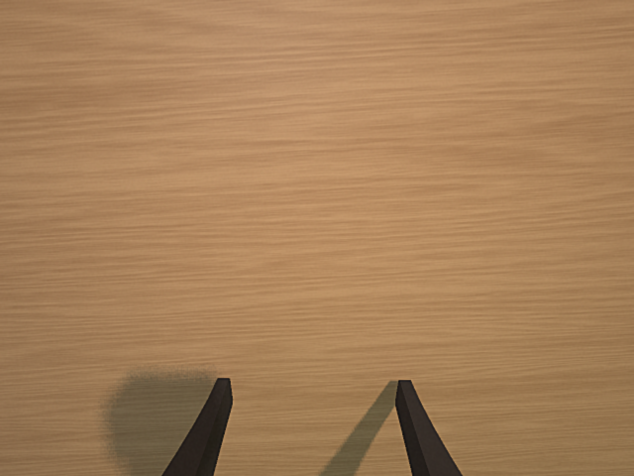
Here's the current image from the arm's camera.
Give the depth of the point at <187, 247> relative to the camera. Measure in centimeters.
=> 10.1 centimeters
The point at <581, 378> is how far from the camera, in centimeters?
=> 13.2 centimeters
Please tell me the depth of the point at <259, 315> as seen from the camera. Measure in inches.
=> 4.5 inches
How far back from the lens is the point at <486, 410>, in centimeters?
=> 14.1 centimeters
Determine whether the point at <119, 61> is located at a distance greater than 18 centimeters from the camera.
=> no
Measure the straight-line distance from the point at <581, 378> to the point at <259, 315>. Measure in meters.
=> 0.140 meters
